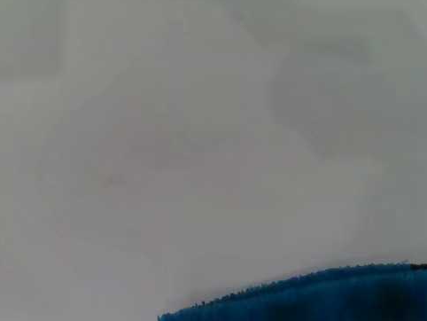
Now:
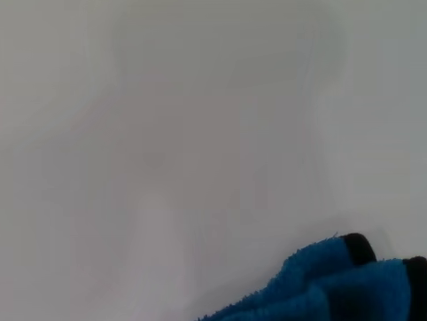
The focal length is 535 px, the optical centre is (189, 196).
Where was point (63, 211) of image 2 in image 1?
out of view
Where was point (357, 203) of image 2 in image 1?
out of view
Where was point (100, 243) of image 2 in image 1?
out of view
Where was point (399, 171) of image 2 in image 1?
out of view
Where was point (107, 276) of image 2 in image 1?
out of view
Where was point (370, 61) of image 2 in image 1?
out of view
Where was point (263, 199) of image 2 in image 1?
out of view
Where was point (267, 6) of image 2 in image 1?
out of view
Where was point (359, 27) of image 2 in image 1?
out of view
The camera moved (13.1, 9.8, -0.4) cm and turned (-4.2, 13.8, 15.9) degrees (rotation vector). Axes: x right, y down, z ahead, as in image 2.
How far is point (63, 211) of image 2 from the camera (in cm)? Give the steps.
In image 1: out of view, so can't triangulate
Depth by eye ≈ 21.5 cm
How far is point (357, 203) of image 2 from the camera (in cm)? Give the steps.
In image 1: out of view, so can't triangulate
Depth by eye ≈ 22.7 cm
